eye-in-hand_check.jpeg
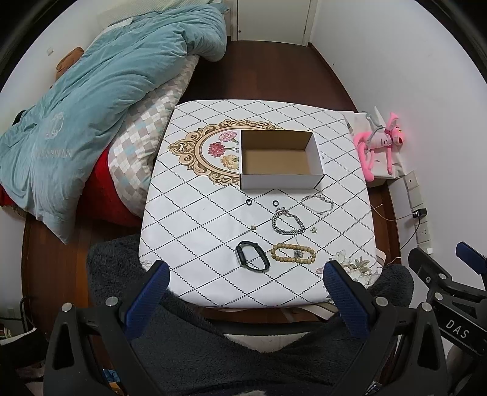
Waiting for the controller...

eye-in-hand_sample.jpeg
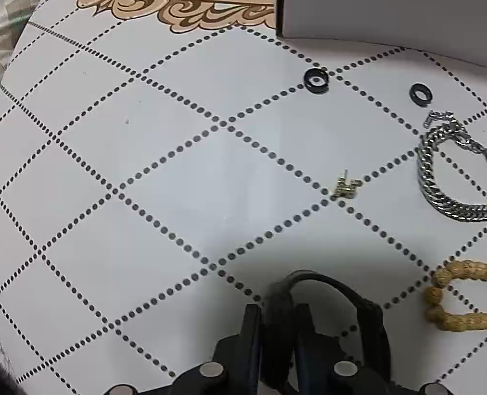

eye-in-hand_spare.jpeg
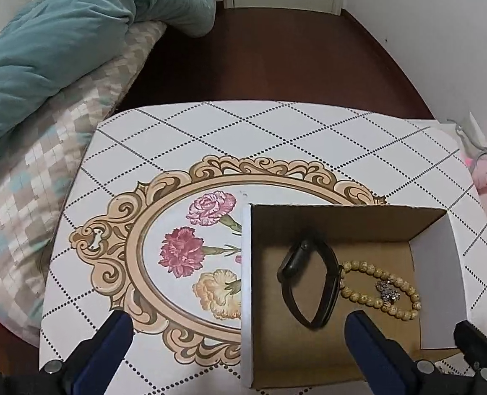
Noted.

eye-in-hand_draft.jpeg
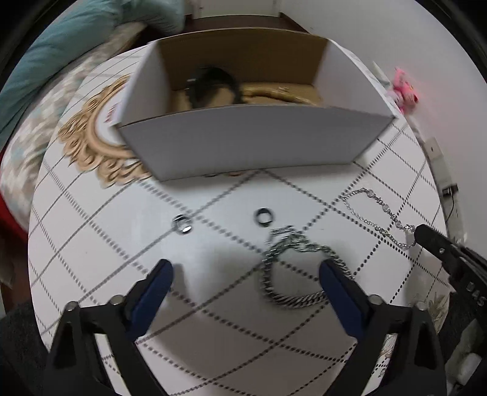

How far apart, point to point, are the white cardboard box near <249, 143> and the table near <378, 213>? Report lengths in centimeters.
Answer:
13.2 cm.
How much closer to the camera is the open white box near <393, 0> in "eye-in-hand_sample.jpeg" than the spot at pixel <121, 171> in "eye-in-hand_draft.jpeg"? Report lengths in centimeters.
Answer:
2.9 cm.
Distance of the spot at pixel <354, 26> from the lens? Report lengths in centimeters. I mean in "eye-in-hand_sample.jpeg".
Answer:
13.9 cm.
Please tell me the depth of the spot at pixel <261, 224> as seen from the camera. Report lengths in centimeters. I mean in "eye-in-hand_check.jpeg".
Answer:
39.7 cm.
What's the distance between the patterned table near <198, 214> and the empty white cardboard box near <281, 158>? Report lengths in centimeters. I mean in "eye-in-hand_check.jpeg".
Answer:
24.0 cm.
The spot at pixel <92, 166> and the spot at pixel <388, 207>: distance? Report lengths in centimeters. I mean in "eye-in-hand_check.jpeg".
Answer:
131.4 cm.
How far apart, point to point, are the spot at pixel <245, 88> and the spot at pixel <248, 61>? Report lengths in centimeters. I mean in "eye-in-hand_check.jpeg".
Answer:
51.3 cm.
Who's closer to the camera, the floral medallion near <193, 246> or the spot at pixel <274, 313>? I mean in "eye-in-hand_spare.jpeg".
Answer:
The spot at pixel <274, 313>.
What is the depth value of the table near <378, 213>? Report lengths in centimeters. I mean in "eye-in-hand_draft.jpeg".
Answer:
14.2 cm.
